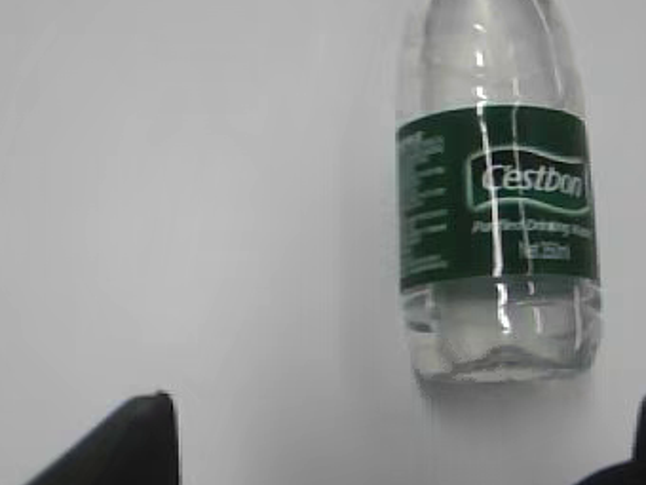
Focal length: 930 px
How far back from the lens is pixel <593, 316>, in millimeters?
~273 mm

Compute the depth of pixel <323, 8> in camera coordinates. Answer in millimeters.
~340 mm

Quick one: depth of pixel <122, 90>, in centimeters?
~33.1 cm

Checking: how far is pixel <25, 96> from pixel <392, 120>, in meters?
~0.127 m

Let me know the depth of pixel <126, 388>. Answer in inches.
~12.1 in

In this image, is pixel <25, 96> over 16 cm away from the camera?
Yes

